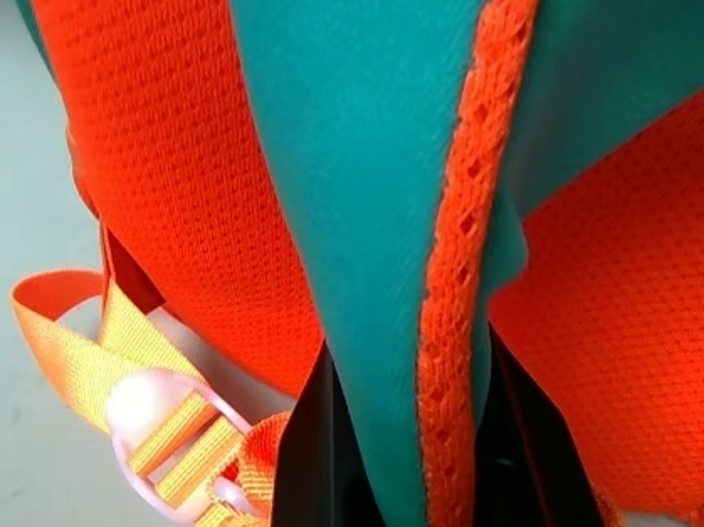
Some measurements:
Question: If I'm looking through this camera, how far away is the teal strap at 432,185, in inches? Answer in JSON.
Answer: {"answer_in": 2.5}

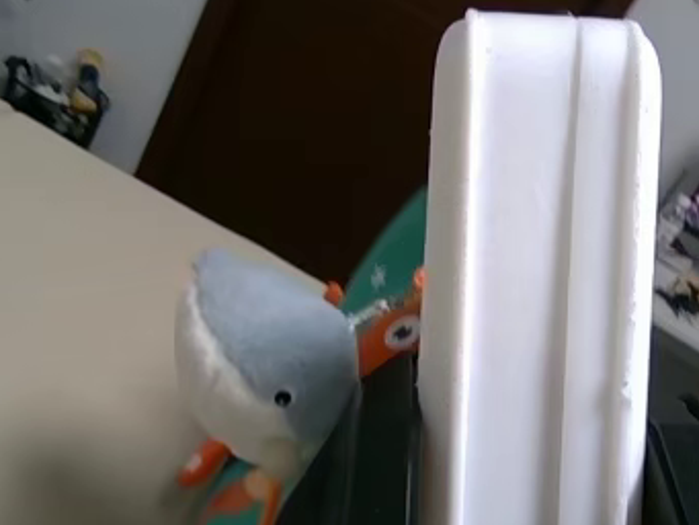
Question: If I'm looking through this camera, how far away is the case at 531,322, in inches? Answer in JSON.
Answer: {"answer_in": 3.8}

